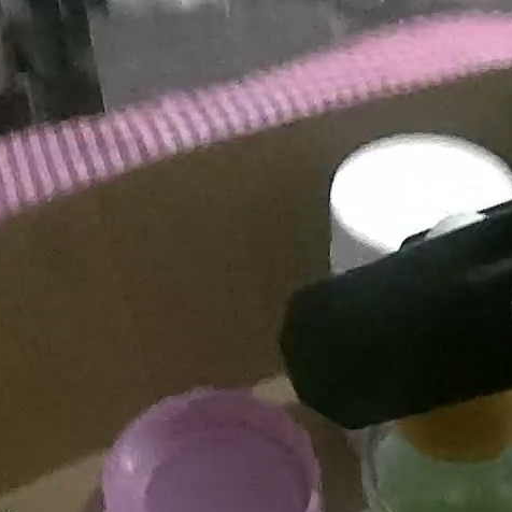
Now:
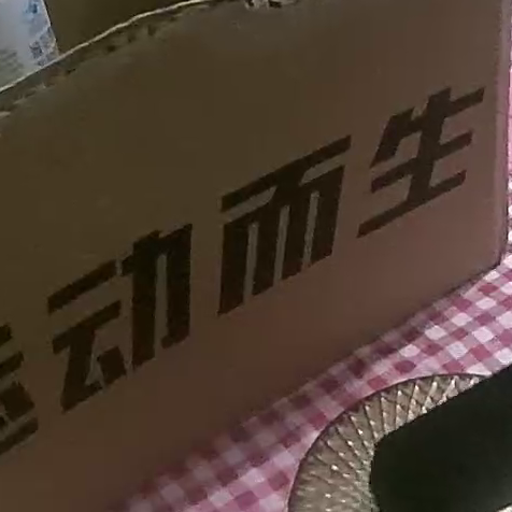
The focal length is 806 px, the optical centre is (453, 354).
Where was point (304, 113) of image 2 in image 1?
out of view
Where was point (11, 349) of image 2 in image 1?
out of view
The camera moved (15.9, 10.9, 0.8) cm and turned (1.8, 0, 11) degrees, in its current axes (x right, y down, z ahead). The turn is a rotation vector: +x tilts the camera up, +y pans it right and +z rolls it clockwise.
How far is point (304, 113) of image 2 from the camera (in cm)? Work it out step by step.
Same point in image 1: out of view, so can't triangulate
Depth by eye ≈ 16.0 cm
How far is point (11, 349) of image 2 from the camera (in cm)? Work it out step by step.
Same point in image 1: out of view, so can't triangulate
Depth by eye ≈ 14.3 cm
